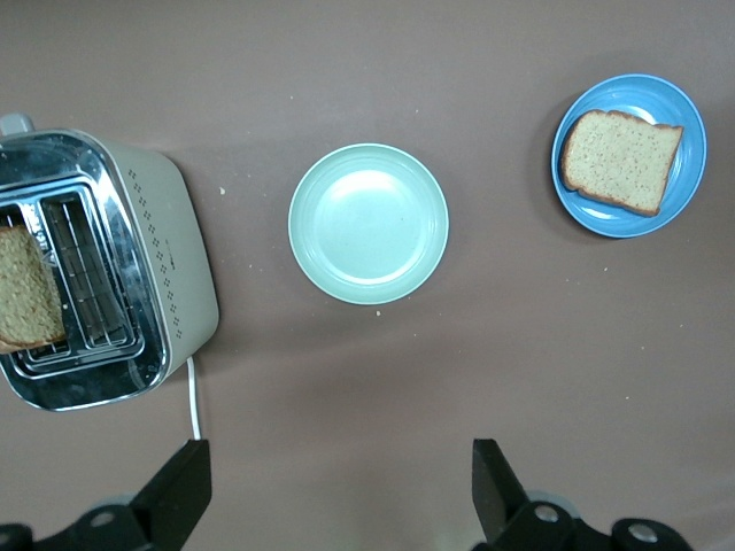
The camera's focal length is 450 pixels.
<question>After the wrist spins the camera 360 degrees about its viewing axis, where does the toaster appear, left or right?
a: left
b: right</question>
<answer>a</answer>
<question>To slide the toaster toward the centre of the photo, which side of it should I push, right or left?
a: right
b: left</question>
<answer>b</answer>
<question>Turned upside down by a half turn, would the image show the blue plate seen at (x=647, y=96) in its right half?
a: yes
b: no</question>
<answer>b</answer>
